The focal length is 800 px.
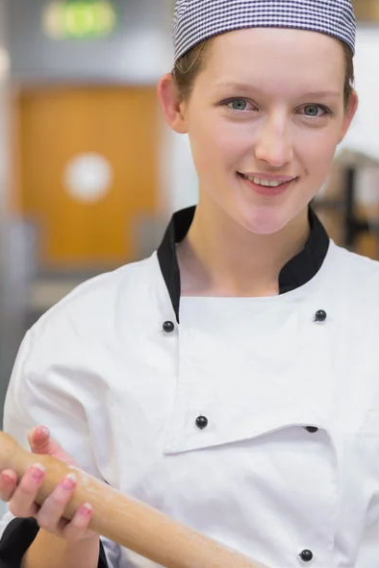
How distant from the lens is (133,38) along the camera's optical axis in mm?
5022

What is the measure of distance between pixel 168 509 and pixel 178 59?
0.59m

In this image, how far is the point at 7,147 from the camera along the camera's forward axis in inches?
213

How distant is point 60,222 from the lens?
26.7 feet

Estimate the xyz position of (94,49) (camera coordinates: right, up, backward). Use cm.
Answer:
(-60, 148, -505)

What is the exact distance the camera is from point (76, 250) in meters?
8.30

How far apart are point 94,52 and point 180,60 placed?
421cm

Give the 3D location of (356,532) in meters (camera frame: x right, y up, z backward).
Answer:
(0.21, -0.31, -1.00)

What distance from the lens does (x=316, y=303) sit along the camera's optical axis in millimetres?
1067

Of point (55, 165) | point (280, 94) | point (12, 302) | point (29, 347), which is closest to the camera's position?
point (280, 94)

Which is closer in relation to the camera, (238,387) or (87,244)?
(238,387)

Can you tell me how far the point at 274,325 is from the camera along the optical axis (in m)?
1.06

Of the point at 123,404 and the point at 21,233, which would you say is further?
the point at 21,233

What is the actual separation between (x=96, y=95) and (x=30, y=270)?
120 inches

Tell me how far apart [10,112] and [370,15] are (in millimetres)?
3036

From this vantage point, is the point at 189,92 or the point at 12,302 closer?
the point at 189,92

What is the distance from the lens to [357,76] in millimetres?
1855

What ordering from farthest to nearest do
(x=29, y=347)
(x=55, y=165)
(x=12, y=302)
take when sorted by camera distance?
1. (x=55, y=165)
2. (x=12, y=302)
3. (x=29, y=347)

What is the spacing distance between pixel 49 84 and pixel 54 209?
2802 mm

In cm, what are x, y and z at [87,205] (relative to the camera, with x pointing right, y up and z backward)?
(-103, 79, -807)

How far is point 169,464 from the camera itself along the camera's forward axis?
1.00 metres

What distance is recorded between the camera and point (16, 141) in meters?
7.70

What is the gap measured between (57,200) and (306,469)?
7236 mm
